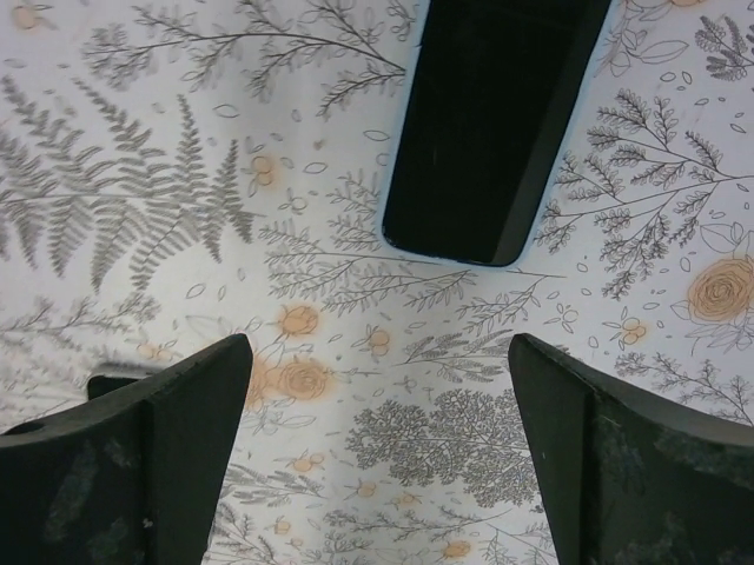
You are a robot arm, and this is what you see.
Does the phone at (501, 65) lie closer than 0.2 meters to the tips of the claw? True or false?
true

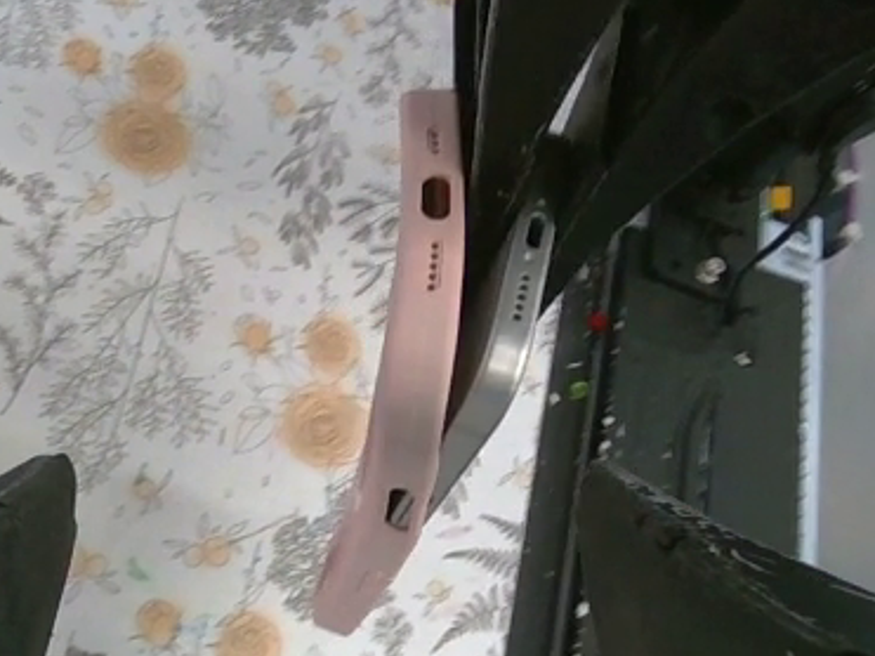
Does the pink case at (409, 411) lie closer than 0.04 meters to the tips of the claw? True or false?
true

